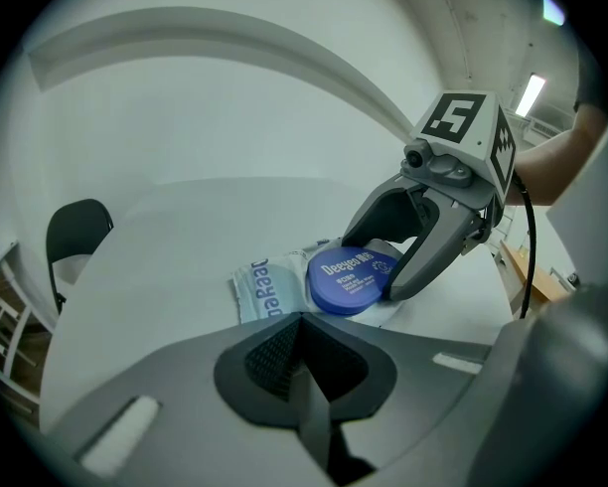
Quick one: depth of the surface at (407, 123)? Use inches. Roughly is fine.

42 in

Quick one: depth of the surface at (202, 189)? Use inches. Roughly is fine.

17 in

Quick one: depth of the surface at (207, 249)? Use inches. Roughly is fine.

7 in

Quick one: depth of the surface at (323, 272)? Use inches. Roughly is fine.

5 in

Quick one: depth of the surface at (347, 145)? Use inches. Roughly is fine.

38 in

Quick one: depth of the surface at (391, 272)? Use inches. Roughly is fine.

4 in

